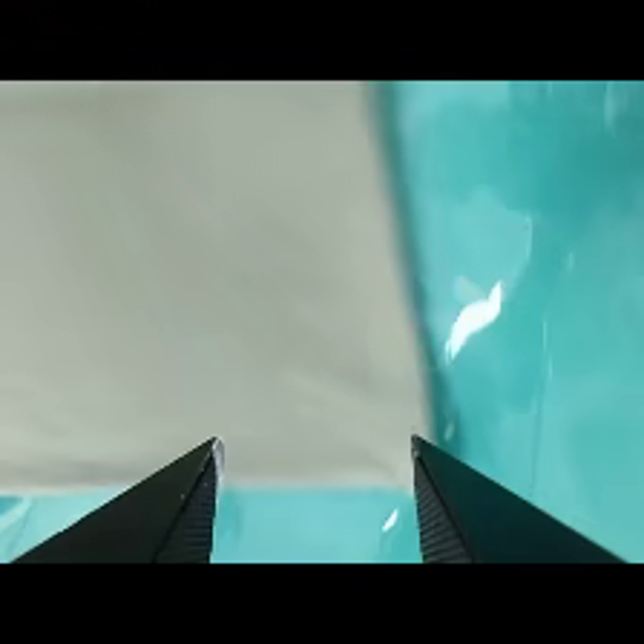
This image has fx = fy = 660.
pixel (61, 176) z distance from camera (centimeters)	28.3
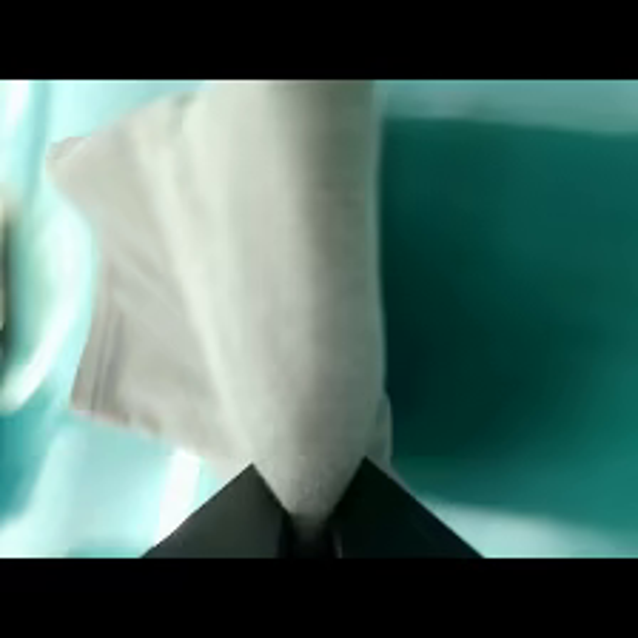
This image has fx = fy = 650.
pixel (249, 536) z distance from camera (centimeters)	11.1
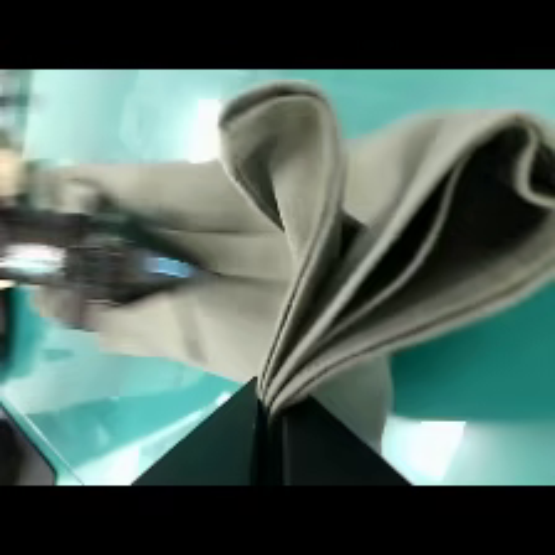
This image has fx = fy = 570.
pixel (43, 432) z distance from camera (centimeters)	68.6
